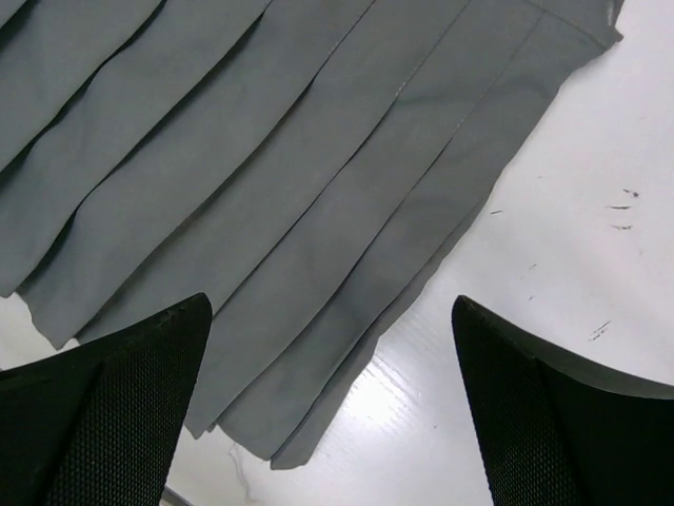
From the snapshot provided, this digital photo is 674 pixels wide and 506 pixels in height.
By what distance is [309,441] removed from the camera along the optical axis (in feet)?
1.062

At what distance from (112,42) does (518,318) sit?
1.045ft

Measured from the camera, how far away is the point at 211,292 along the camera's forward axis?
0.291 meters

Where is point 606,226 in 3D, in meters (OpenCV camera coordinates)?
(0.172, -0.016, 0.271)

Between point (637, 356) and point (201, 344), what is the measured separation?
0.307 meters

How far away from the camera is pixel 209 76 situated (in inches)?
9.99

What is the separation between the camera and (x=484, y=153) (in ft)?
0.857

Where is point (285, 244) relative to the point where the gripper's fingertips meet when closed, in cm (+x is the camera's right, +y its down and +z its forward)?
(-3.5, -2.3, 13.3)

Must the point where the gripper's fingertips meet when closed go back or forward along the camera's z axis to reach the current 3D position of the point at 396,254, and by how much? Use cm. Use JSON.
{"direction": "forward", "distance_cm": 13.2}

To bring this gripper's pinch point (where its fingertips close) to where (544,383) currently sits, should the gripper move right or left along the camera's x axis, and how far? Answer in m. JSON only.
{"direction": "right", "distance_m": 0.044}

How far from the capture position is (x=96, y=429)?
8.1cm

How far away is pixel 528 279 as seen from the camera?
283mm

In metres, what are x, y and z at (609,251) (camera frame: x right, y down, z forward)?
(0.177, 0.001, 0.276)

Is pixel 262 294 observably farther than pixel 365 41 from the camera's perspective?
Yes

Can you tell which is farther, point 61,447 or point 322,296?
point 322,296

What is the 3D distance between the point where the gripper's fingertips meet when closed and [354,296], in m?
0.142

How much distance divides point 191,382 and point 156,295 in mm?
185

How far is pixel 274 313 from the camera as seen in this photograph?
0.969 ft

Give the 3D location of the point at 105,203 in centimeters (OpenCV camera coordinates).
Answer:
(-15.0, -2.9, 25.6)

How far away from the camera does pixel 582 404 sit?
6.5 centimetres

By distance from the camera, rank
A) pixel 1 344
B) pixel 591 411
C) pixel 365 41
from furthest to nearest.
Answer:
pixel 1 344, pixel 365 41, pixel 591 411

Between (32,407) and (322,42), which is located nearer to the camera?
(32,407)

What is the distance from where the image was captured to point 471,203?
27.0cm

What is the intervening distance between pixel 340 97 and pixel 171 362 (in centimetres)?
19.3

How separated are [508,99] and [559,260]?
0.370 feet

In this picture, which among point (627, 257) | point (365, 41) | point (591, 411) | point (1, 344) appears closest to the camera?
point (591, 411)

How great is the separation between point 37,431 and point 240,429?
0.274 meters
